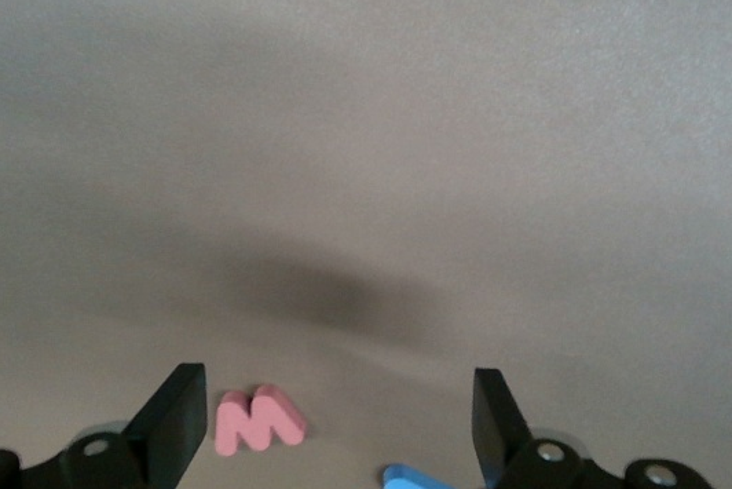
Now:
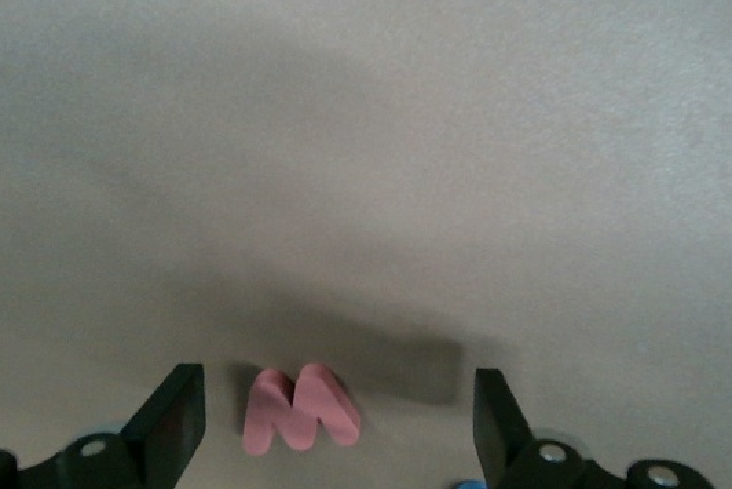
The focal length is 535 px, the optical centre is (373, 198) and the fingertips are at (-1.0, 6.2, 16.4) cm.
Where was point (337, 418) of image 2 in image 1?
[286, 425]
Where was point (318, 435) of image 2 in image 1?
[272, 438]
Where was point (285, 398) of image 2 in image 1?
[245, 413]
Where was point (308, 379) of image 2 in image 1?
[262, 398]
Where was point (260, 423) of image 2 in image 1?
[227, 432]
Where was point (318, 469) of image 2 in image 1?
[273, 463]
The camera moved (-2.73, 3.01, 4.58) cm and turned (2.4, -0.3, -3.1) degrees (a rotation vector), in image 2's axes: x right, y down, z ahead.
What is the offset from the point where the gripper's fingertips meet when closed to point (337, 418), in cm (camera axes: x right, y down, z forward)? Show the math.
Match in image 1: (286, 425)
Lens distortion: small
With the camera's turn undone = (286, 425) rotated by (-2.4, 0.3, 3.1) degrees = (274, 447)
Shift in x = 274 - 337 = -63 px
Pixels from centre = 274 - 373 = -99 px
Depth = (focal length * move right - pixels from centre * move ahead) / shift = (535 * (-2.73) - (-99) * 4.58) / (-63) = (-1460.55 - (-453.42)) / (-63) = -1007.13 / (-63) = 16.0 cm
Right of the camera = (x - centre x) * depth / focal length = (337 - 373) * 16.0 / 535 = -1.1 cm
Down from the camera = (y - centre y) * depth / focal length = (418 - 198) * 16.0 / 535 = 6.6 cm
Offset = (right, down, depth) - fingertips = (-1.1, 6.6, 16.0) - (-1.0, 6.2, 16.4) = (-0.1, 0.4, -0.4) cm
Between the fingers? yes
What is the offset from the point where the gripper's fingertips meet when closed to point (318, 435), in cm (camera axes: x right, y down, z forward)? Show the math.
Match in image 1: (272, 438)
Lens distortion: small
With the camera's turn undone = (272, 438) rotated by (-2.4, 0.3, 3.1) degrees = (259, 459)
Shift in x = 259 - 318 = -59 px
Pixels from centre = 259 - 373 = -114 px
Depth = (focal length * move right - pixels from centre * move ahead) / shift = (535 * (-2.73) - (-114) * 4.58) / (-59) = (-1460.55 - (-522.12)) / (-59) = -938.43 / (-59) = 15.9 cm
Right of the camera = (x - centre x) * depth / focal length = (318 - 373) * 15.9 / 535 = -1.6 cm
Down from the camera = (y - centre y) * depth / focal length = (435 - 198) * 15.9 / 535 = 7.0 cm
Offset = (right, down, depth) - fingertips = (-1.6, 7.0, 15.9) - (-1.0, 6.2, 16.4) = (-0.6, 0.8, -0.5) cm
Between the fingers? yes
